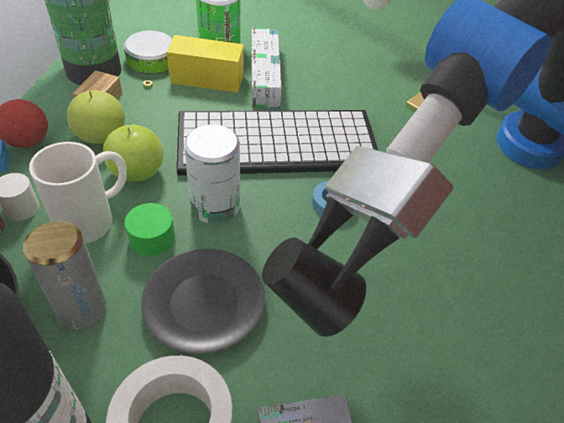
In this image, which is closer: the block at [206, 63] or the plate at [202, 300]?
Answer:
the plate
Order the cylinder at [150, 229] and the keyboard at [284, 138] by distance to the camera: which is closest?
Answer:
the cylinder
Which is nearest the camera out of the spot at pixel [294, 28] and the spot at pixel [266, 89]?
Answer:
the spot at pixel [266, 89]
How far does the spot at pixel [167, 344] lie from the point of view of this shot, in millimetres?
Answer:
594 mm
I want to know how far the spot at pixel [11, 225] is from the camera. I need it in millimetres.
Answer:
705 mm
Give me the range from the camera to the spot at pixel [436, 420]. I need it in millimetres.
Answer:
567 mm
